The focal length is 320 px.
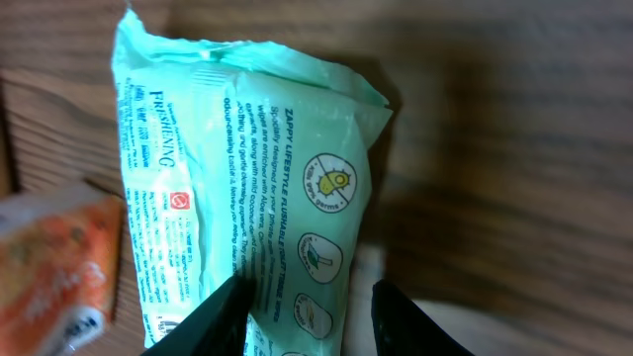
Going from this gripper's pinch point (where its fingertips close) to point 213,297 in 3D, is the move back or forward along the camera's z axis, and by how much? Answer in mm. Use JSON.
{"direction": "back", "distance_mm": 17}

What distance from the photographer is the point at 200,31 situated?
9.9cm

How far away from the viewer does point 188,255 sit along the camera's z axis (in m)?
0.100

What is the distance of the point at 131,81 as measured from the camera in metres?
0.090

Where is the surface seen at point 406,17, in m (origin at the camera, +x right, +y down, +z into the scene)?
(0.023, -0.039, 0.079)

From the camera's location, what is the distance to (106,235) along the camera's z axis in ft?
0.417

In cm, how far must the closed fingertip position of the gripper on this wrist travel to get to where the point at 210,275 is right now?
3.2

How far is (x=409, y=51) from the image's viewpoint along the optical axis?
3.18 inches

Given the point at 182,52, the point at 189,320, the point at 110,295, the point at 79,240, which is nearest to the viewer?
the point at 189,320

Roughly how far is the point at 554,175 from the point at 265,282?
7.9 cm

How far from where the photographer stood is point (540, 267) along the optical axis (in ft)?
0.275

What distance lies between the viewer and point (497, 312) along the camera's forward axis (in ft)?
0.298

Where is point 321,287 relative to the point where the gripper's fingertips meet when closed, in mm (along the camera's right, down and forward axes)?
(2, -4, -6)

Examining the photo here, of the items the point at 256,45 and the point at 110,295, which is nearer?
the point at 256,45

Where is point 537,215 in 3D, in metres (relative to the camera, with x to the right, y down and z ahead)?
(0.057, 0.010, 0.081)

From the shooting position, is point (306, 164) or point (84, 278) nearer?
point (306, 164)

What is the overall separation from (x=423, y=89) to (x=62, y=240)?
12.8cm

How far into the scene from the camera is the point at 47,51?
0.402ft

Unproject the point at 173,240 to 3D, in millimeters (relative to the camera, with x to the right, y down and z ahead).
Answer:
(-44, 20, 100)

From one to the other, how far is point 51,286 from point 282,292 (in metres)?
0.090

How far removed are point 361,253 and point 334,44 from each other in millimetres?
62

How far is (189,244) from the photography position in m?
0.099

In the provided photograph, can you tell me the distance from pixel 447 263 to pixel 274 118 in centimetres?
6.4

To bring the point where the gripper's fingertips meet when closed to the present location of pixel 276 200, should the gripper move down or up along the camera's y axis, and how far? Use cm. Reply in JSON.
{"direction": "up", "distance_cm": 2.9}

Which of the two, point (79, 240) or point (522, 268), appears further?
point (79, 240)

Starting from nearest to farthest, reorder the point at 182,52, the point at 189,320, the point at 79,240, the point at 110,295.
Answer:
the point at 189,320 < the point at 182,52 < the point at 79,240 < the point at 110,295
